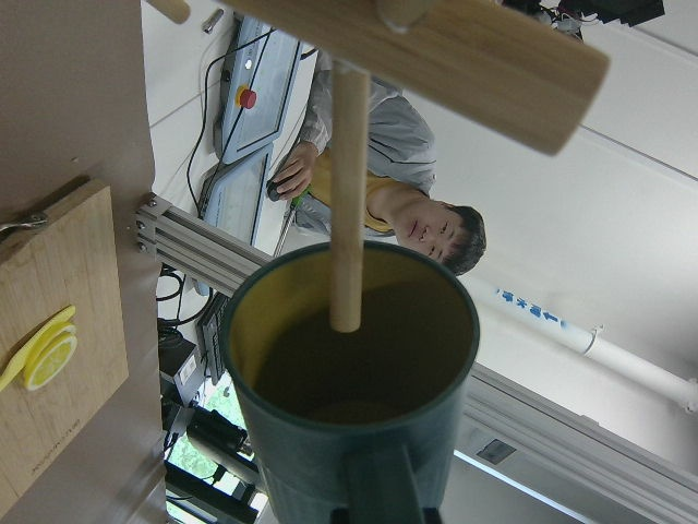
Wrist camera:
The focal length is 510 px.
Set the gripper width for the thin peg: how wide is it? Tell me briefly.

Measured across, the thin peg comes to 0.4 inches.

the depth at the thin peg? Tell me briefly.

The camera sees the thin peg at a depth of 5.6 inches.

